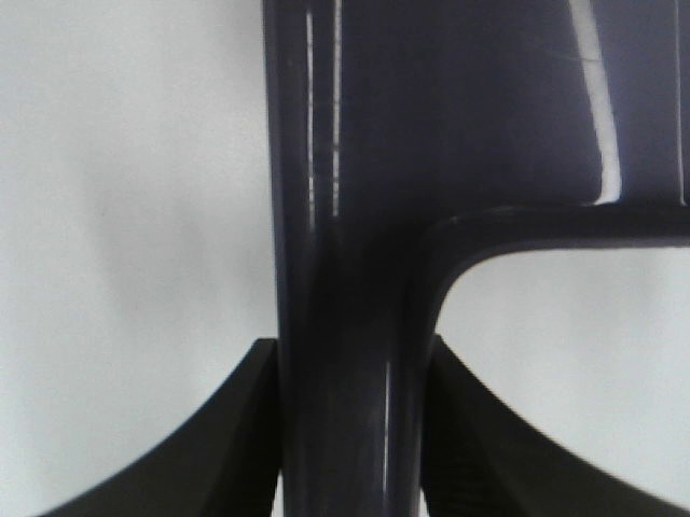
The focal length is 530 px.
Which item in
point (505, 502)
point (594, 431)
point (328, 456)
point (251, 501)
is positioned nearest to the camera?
point (505, 502)

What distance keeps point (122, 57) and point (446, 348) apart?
117 millimetres

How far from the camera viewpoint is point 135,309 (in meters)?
0.173

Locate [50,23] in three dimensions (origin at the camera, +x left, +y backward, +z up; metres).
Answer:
(0.080, -0.146, 0.058)

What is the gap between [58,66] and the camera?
149mm

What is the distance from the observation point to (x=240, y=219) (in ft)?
0.538

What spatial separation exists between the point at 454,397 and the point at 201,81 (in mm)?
111

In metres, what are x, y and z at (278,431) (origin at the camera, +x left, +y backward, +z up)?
(0.013, -0.110, -0.041)

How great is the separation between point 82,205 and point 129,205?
1.4 centimetres

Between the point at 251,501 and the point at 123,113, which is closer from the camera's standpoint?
the point at 251,501

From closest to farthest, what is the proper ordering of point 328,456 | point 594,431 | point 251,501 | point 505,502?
point 505,502 < point 251,501 < point 328,456 < point 594,431

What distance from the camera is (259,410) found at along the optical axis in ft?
0.300

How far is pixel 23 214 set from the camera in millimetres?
162

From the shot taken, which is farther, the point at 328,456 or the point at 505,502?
the point at 328,456

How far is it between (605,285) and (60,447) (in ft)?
0.631

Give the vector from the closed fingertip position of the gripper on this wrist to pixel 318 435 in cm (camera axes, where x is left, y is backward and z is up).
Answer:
(0.6, -1.5, -1.9)

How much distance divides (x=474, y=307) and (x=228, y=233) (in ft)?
0.272

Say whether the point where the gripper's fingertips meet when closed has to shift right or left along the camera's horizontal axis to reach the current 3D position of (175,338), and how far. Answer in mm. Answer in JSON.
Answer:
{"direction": "left", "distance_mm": 55}

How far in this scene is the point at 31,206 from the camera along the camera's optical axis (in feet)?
0.528

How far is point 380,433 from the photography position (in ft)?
0.450

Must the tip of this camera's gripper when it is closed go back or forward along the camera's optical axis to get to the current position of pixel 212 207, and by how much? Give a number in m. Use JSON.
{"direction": "forward", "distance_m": 0.042}

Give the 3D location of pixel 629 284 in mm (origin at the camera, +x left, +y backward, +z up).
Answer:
(-93, -174, -16)

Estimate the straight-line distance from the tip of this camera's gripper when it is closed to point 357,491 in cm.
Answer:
3.8

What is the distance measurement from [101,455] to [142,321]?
5.4 centimetres

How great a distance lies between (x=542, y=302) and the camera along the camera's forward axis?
175 mm

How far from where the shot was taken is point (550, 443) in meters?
0.077
